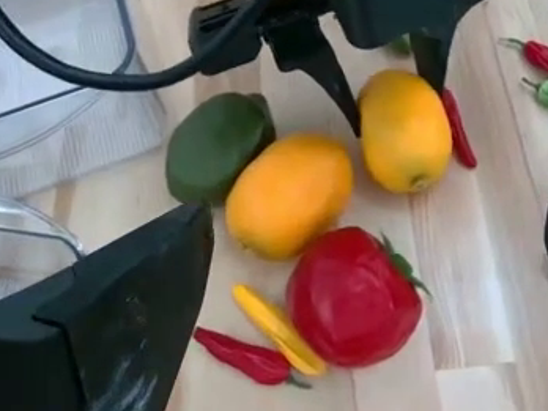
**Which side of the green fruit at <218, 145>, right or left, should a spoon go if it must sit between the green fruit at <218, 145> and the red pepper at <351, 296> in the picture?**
right

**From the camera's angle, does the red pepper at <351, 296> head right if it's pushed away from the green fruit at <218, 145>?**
yes

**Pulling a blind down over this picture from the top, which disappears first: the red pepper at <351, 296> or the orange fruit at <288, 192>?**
the orange fruit

